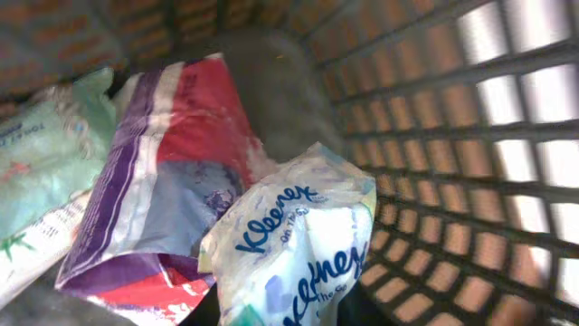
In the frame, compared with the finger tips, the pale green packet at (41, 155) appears higher.
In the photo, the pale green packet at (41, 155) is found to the left of the gripper.
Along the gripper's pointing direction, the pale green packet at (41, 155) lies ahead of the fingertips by 8.9cm.
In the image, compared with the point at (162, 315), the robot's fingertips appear higher.
